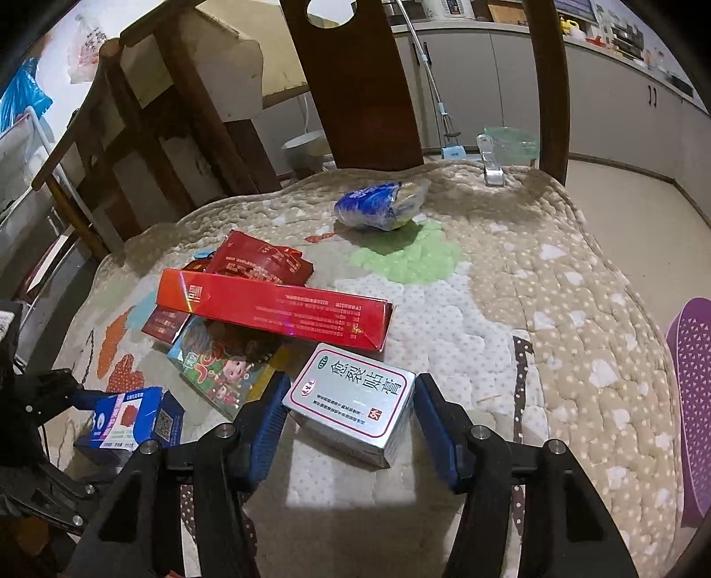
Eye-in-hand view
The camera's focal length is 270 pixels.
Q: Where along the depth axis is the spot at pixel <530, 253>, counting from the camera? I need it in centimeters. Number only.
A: 15.9
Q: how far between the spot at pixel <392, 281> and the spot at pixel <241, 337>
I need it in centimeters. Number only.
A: 10.5
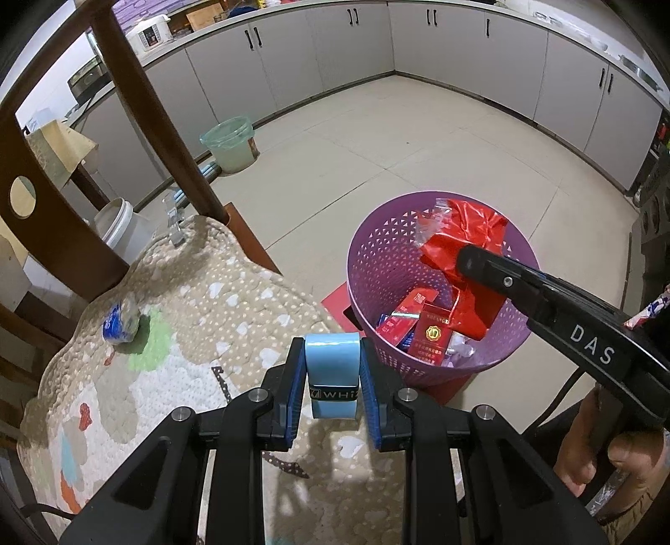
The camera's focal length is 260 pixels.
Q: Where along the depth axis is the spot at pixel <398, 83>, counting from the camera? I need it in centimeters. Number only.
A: 147.6
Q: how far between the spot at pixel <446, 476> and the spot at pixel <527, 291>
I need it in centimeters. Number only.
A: 8.4
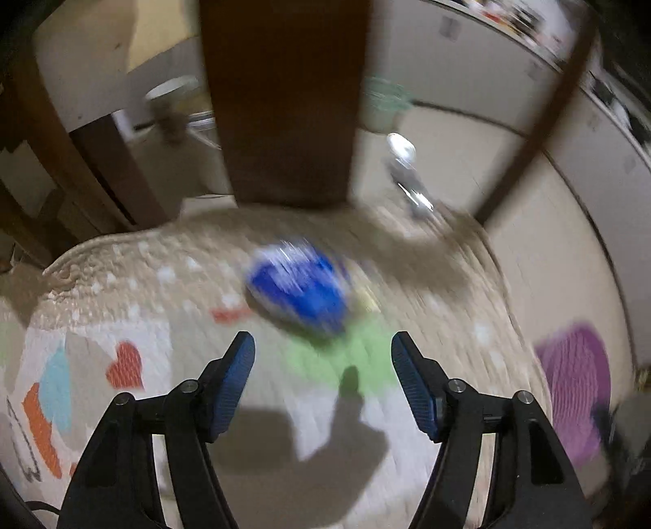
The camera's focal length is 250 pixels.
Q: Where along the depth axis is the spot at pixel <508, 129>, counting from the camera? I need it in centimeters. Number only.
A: 128.6
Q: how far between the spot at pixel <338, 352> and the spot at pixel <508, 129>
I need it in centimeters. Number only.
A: 212.3
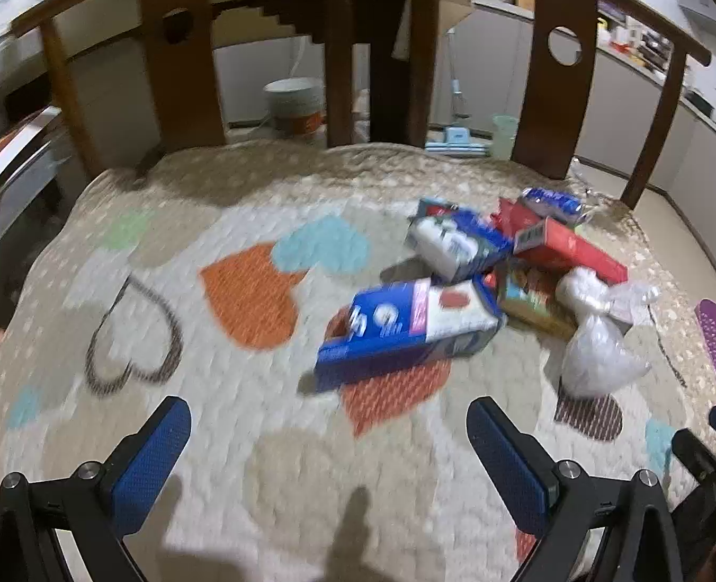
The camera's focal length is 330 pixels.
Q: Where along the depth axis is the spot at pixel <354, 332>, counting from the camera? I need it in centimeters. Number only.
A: 19.6
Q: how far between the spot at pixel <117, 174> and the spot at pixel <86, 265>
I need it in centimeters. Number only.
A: 17.2
